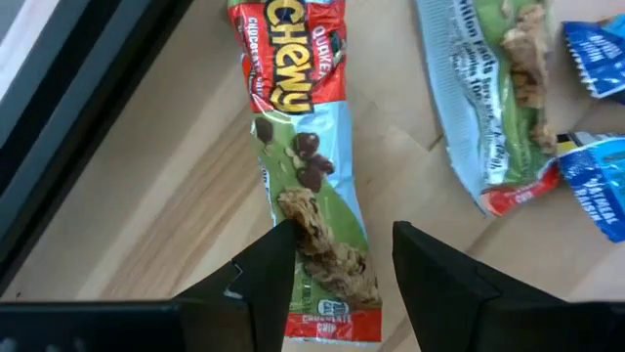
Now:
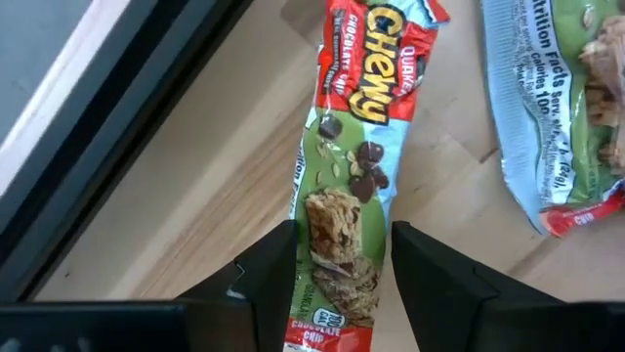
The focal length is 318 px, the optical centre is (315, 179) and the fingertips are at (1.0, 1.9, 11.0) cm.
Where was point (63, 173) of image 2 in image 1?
[8, 179]
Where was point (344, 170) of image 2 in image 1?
[288, 166]
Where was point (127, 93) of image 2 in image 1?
[65, 97]
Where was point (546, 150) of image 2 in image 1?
[484, 134]
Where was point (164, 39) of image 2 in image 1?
[97, 43]
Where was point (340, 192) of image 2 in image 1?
[295, 186]
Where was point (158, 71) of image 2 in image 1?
[95, 76]
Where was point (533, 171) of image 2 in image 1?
[476, 156]
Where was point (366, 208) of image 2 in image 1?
[320, 197]
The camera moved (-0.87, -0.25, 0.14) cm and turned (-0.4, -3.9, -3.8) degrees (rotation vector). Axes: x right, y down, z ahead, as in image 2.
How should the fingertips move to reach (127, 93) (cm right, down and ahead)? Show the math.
Same point in image 1: (65, 97)
Lens distortion: small
With the camera's turn undone = (65, 97) rotated by (0.4, 3.9, 3.8) degrees = (103, 84)
Shift in x = 103 - 127 = -24 px
Pixels from centre = 103 - 315 = -212 px
Depth = (focal length * move right - pixels from centre * move ahead) / shift = (318 * (-0.87) - (-212) * 0.14) / (-24) = (-276.66 - (-29.68)) / (-24) = -246.98 / (-24) = 10.3 cm
Right of the camera = (x - centre x) * depth / focal length = (127 - 315) * 10.3 / 318 = -6.1 cm
Down from the camera = (y - centre y) * depth / focal length = (93 - 179) * 10.3 / 318 = -2.8 cm
From the fingertips = (right, down, depth) - fingertips = (-6.1, -2.8, 10.3) - (1.0, 1.9, 11.0) = (-7.1, -4.7, -0.7) cm
Between the fingers? no
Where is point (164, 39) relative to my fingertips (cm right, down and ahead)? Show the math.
Same point in image 1: (97, 43)
Lens distortion: small
With the camera's turn undone = (97, 43) rotated by (0.4, 3.9, 3.8) degrees = (136, 33)
Shift in x = 136 - 164 = -28 px
Pixels from centre = 136 - 315 = -179 px
Depth = (focal length * move right - pixels from centre * move ahead) / shift = (318 * (-0.87) - (-179) * 0.14) / (-28) = (-276.66 - (-25.06)) / (-28) = -251.6 / (-28) = 9.0 cm
Right of the camera = (x - centre x) * depth / focal length = (164 - 315) * 9.0 / 318 = -4.3 cm
Down from the camera = (y - centre y) * depth / focal length = (39 - 179) * 9.0 / 318 = -4.0 cm
From the fingertips = (right, down, depth) - fingertips = (-4.3, -4.0, 9.0) - (1.0, 1.9, 11.0) = (-5.3, -5.9, -2.0) cm
Between the fingers? no
